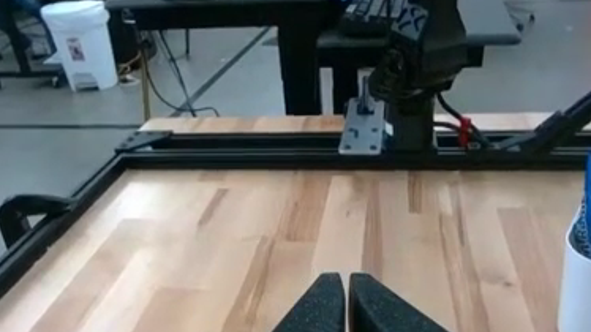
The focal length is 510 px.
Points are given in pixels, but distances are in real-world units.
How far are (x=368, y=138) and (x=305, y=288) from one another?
26.3 centimetres

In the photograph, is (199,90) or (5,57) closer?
(199,90)

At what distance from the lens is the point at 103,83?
386.9 cm

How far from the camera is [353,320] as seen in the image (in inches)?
3.49

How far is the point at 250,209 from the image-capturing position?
0.552 m

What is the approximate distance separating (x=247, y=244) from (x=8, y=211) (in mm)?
261

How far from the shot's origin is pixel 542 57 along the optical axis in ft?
11.963

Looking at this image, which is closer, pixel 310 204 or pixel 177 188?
pixel 310 204

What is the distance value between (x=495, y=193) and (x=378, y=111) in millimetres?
214

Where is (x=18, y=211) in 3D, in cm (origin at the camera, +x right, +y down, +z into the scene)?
(-29.2, 4.8, 53.6)

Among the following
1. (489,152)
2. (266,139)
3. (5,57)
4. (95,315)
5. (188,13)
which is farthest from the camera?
(5,57)

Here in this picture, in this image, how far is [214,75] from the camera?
3.810 m

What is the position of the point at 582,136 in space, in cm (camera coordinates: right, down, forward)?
(33.9, -3.4, 60.4)

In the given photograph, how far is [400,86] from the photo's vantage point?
56.0 centimetres

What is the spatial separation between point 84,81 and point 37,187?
4.958ft

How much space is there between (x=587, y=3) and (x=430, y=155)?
526.7cm

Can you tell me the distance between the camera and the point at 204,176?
63.0cm

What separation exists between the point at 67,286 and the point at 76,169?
245.2 centimetres

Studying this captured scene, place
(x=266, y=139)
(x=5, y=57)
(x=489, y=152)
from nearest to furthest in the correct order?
(x=489, y=152), (x=266, y=139), (x=5, y=57)

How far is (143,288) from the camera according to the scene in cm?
44.2

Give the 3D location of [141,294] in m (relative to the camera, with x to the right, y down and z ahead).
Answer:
(-0.133, 0.111, 0.436)

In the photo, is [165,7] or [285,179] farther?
[165,7]

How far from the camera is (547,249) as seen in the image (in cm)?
44.7
